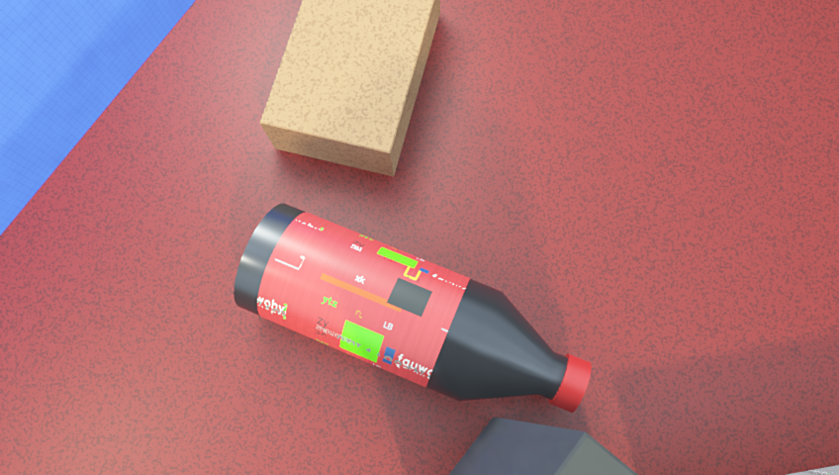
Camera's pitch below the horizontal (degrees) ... 75 deg
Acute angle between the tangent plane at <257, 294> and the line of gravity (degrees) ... 44 deg
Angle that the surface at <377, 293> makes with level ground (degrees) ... 1 deg
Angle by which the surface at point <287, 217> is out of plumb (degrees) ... 47 deg
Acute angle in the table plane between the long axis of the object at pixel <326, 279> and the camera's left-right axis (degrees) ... 23 deg
